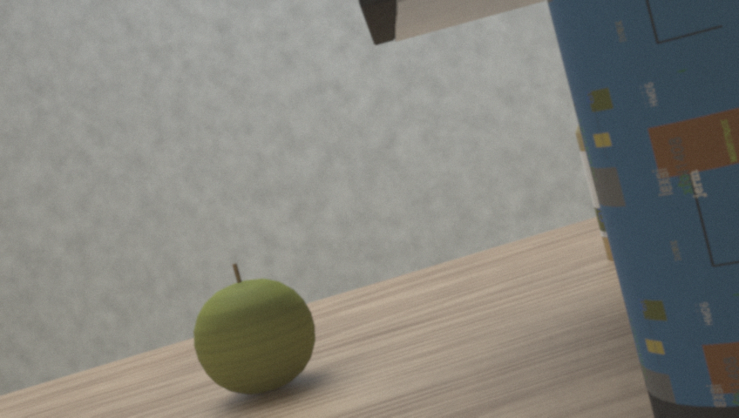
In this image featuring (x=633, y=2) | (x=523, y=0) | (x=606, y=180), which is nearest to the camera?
(x=633, y=2)

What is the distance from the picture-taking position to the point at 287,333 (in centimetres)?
62.5

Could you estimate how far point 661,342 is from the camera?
1.006 feet

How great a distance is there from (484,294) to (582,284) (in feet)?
0.237

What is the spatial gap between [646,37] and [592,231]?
2.012ft

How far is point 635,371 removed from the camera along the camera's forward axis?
0.498 meters

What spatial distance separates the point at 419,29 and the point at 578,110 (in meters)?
0.314

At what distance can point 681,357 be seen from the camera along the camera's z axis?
0.301 metres

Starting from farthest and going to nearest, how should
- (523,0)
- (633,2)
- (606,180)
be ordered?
(523,0) > (606,180) > (633,2)

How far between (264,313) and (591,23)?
356mm

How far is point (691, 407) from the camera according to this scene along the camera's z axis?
0.996ft

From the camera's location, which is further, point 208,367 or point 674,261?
point 208,367

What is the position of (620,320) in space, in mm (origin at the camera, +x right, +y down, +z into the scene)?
(119, 53, 593)

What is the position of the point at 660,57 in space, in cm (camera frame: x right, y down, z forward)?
(6.6, -3.4, 28.5)

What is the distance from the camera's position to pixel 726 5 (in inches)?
10.94

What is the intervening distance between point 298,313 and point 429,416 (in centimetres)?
13.9

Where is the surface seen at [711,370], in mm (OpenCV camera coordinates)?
(81, 38, 296)

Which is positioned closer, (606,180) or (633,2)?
(633,2)

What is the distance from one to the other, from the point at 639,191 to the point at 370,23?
20.3 cm

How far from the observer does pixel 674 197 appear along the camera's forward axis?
291 mm

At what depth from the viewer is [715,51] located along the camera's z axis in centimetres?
28.0

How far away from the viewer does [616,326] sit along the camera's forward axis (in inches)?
22.95
